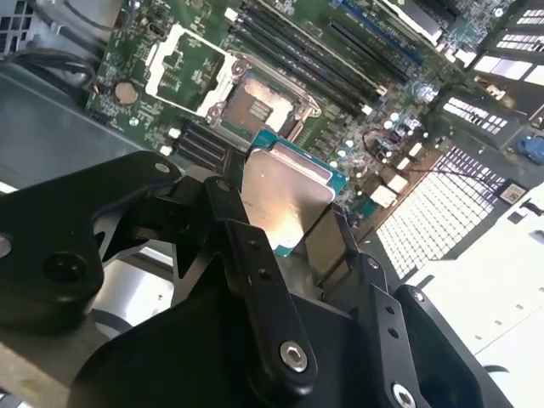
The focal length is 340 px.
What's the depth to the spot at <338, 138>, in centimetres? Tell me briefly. Looks like 34.0 cm.
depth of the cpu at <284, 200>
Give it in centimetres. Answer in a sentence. The cpu at <284, 200> sits about 14.6 cm away.
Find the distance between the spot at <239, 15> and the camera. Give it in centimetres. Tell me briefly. Estimated at 28.1 cm.
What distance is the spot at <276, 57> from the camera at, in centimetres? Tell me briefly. Looks like 30.0 cm.
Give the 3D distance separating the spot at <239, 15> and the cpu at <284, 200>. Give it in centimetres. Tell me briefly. Approximately 20.9 cm.
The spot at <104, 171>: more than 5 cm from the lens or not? yes
